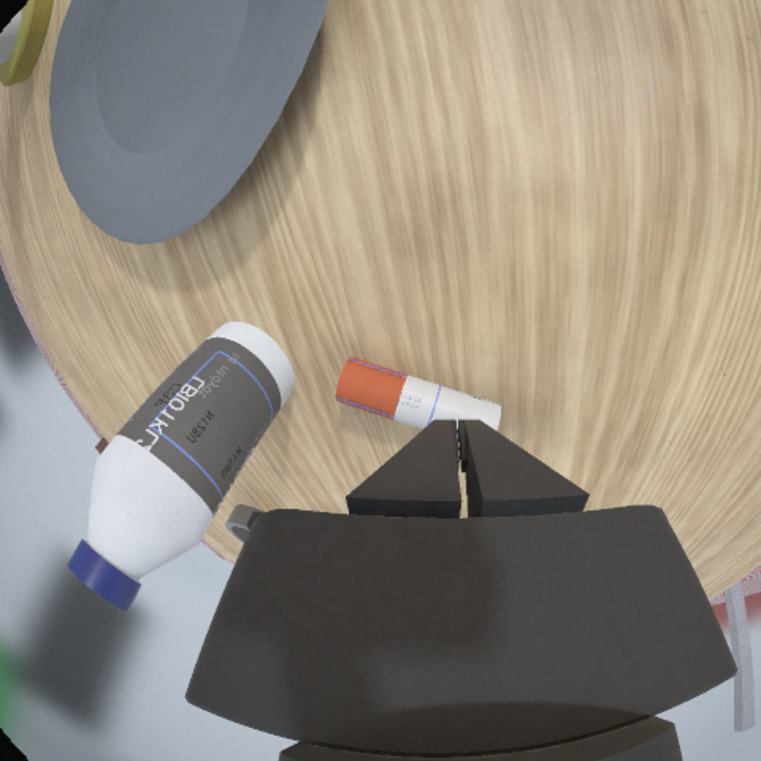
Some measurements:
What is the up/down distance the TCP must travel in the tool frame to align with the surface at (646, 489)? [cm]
6.6 cm down in the wrist view.
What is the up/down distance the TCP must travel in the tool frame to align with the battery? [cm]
0.5 cm up in the wrist view.
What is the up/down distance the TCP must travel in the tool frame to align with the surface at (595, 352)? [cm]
2.7 cm up in the wrist view.
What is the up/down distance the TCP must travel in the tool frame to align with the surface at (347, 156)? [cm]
9.9 cm up in the wrist view.
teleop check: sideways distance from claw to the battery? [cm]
Close to 1.9 cm to the left.
